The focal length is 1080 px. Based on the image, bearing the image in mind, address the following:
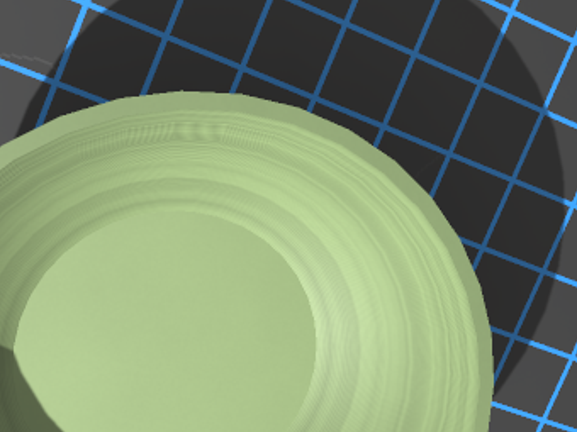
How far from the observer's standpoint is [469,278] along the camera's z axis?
20.2 cm

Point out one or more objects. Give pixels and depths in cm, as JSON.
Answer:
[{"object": "bowl", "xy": [167, 388], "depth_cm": 22.5}]

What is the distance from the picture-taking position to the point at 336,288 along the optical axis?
224 millimetres

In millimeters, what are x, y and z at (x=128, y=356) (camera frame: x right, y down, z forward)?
(-33, 29, 221)

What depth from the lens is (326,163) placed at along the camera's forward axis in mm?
199

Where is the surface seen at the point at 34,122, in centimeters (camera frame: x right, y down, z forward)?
(-4.9, -1.8, 21.0)

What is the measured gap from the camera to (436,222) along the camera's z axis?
198 mm

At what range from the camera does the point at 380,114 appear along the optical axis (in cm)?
22.6

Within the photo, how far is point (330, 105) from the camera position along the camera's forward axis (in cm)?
22.3

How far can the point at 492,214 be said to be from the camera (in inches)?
9.35

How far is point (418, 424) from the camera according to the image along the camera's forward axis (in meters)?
0.22
